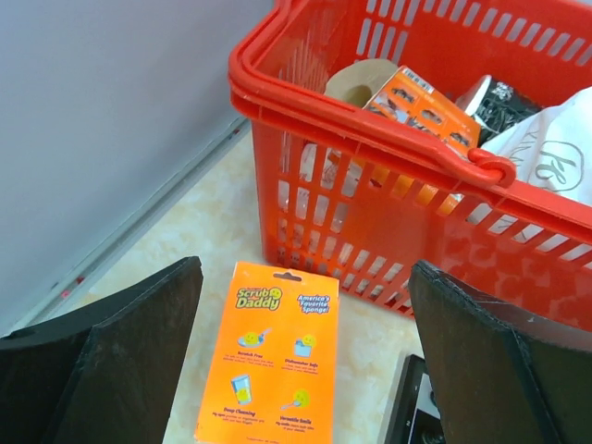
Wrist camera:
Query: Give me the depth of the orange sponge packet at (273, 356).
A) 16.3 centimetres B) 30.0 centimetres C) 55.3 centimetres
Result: B)
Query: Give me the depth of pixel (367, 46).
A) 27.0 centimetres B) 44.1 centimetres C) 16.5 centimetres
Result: B)
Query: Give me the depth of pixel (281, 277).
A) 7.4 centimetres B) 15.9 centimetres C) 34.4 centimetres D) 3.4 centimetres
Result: C)
